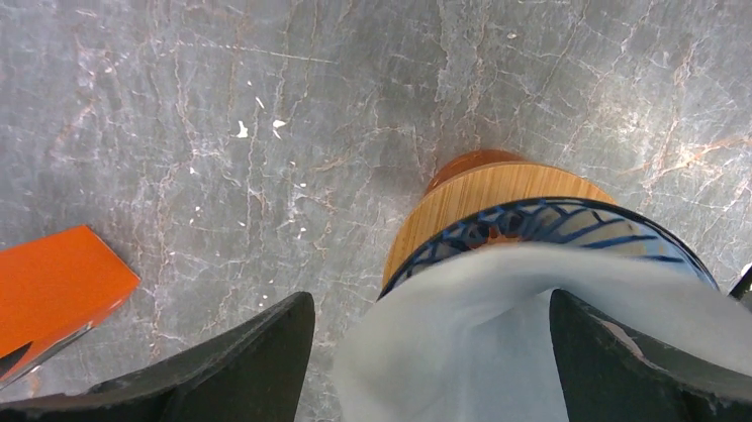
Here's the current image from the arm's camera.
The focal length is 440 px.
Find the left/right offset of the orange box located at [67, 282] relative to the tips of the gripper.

Left: 22.7 centimetres.

